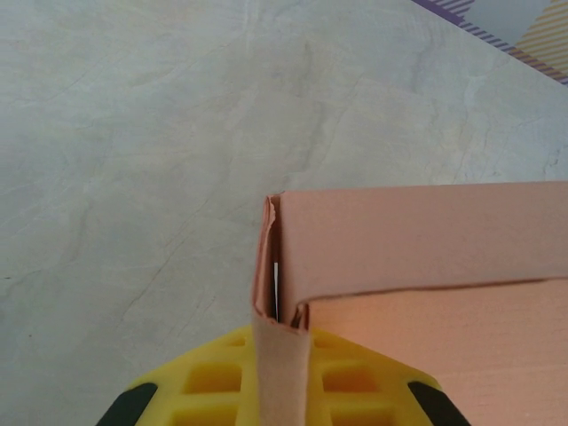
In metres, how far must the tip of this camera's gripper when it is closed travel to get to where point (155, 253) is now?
0.142

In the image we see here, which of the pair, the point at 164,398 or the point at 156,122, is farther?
the point at 156,122

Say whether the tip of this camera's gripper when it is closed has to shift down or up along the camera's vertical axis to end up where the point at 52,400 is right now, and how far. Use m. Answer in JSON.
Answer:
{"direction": "down", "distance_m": 0.052}

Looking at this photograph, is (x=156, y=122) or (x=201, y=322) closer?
(x=201, y=322)

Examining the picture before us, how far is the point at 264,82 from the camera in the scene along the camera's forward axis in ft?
1.065

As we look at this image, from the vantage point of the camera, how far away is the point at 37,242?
199 millimetres

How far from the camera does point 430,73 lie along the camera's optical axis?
1.323 ft

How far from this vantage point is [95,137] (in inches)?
9.78

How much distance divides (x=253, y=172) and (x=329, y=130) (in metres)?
0.090

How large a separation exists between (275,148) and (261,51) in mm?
132

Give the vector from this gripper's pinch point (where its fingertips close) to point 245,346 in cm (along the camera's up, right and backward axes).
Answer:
(0.6, -0.8, 1.6)

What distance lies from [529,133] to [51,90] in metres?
0.465

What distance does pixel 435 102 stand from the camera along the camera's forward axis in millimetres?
371

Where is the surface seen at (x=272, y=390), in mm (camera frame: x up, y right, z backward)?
(-31, -1, -62)

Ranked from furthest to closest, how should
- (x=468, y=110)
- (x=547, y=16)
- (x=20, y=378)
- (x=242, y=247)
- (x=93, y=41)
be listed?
(x=547, y=16), (x=468, y=110), (x=93, y=41), (x=242, y=247), (x=20, y=378)

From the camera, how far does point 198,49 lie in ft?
1.084

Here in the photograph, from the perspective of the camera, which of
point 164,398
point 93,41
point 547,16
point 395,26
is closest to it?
point 164,398

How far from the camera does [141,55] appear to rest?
307mm

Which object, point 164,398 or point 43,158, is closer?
point 164,398

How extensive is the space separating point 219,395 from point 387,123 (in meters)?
0.318

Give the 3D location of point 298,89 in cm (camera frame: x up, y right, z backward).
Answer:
(11.9, 1.9, -33.1)

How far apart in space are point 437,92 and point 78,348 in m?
0.401

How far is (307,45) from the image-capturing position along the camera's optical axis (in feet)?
1.233

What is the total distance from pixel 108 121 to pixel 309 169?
0.513ft

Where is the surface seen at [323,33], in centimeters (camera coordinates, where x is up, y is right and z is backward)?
(20.7, 5.1, -39.7)

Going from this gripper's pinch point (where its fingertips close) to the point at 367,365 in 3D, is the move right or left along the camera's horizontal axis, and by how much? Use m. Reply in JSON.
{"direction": "right", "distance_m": 0.017}

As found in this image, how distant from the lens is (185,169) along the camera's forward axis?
251mm
